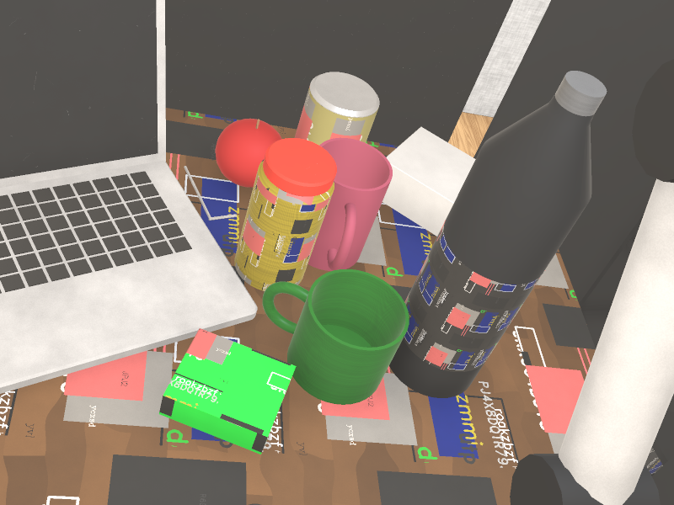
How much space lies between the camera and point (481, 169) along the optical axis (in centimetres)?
60.1

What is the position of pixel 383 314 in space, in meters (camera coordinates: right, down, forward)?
(0.041, 0.054, 0.728)

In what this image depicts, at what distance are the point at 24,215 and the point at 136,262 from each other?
0.11 metres

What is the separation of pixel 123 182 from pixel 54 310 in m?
0.17

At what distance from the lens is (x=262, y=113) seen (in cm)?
127.2

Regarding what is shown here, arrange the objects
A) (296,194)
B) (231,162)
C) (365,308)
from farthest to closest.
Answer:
1. (231,162)
2. (365,308)
3. (296,194)

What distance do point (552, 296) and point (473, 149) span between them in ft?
5.66

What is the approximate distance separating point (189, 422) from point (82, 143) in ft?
0.99

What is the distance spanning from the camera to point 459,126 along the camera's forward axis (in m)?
2.62

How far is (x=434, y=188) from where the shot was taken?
2.849ft

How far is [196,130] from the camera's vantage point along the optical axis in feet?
2.99

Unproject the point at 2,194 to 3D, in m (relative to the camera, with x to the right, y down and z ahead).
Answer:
(-0.305, -0.053, 0.755)

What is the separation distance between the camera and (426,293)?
0.68m

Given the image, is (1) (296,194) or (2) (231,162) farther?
(2) (231,162)

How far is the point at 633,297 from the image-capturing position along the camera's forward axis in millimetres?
407

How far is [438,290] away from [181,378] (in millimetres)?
216

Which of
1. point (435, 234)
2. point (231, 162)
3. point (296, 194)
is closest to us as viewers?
point (296, 194)

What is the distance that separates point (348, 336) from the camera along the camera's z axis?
0.76m

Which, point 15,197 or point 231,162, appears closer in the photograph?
point 15,197

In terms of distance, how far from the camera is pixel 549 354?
2.677ft

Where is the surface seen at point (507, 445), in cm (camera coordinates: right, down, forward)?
(14.9, 16.9, 72.4)

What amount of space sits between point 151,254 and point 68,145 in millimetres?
135
